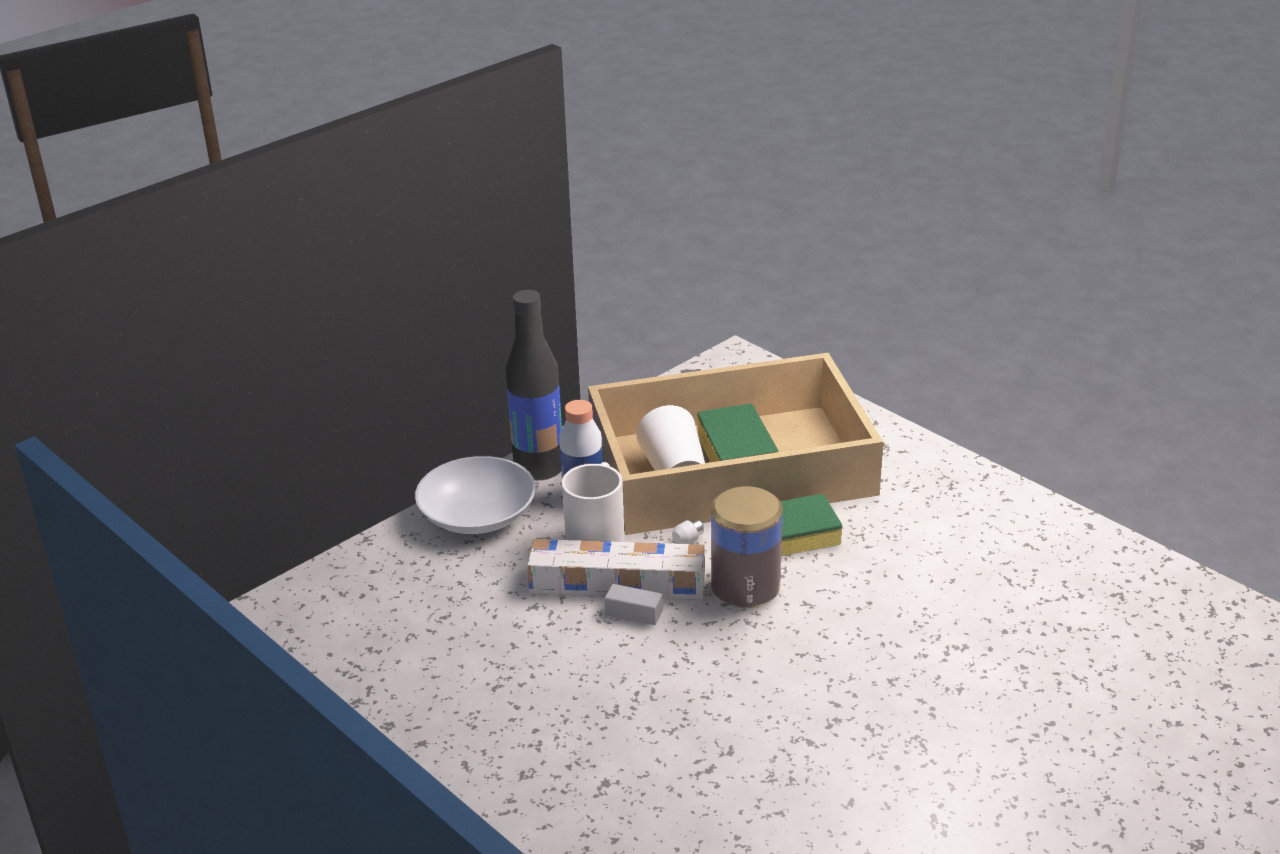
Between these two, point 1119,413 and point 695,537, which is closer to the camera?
point 695,537

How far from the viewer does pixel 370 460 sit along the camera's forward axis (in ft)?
7.559

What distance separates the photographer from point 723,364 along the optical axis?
2.141 meters

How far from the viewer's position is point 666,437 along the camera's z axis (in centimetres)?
188.5

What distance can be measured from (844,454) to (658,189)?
2.936 meters

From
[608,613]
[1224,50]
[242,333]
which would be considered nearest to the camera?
[608,613]

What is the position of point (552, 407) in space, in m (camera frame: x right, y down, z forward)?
(-0.101, -0.022, 1.890)

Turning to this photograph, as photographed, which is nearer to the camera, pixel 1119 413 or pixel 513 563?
pixel 513 563

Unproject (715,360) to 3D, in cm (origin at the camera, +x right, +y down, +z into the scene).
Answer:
(9.9, -8.7, 215.0)

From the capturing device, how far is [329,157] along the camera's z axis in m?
2.051

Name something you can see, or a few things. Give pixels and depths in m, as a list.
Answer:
- box [616, 567]: 1.733 m
- mug [593, 503]: 1.754 m

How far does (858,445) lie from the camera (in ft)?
6.061

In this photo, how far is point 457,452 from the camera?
7.940ft

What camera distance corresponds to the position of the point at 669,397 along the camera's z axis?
198.8cm

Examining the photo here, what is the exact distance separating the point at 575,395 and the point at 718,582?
0.870 m

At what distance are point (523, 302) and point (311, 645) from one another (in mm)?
437

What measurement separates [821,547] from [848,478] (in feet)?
0.333

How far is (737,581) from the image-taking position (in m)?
1.711
